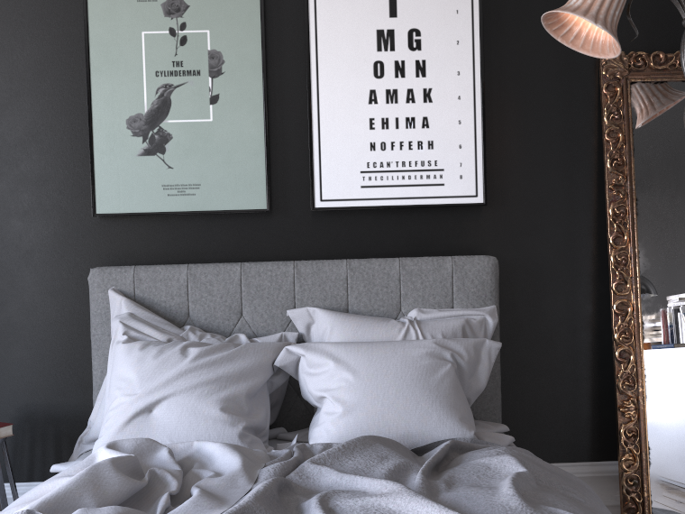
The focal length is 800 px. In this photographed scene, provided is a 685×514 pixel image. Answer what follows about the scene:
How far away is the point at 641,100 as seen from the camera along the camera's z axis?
3.60 metres

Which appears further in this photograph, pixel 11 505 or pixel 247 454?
pixel 247 454

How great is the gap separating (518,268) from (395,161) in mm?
746

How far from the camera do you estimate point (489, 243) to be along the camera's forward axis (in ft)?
12.0

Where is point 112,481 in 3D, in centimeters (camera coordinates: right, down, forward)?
(-60, 59, 208)

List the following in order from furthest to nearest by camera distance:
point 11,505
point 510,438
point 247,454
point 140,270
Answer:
point 140,270 > point 510,438 > point 247,454 > point 11,505

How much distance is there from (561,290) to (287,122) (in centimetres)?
147

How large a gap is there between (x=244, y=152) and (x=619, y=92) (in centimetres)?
169

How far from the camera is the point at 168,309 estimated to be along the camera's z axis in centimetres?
344

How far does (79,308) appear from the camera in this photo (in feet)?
11.8

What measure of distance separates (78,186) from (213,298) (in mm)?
811

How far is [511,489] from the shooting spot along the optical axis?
6.94 ft

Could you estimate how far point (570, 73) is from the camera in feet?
11.9

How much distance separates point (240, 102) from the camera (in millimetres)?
3551

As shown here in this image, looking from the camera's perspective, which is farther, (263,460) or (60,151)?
(60,151)

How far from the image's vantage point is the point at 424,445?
2834mm

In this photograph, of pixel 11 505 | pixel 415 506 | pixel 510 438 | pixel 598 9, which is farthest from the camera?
pixel 510 438

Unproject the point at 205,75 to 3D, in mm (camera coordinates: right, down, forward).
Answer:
(-604, -803, 3544)

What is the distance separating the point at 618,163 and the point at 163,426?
2.24 metres

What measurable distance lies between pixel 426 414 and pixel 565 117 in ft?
5.25

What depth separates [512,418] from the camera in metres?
3.67

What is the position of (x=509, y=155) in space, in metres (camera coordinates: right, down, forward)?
(0.76, -0.46, 3.64)

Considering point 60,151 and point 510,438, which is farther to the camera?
point 60,151
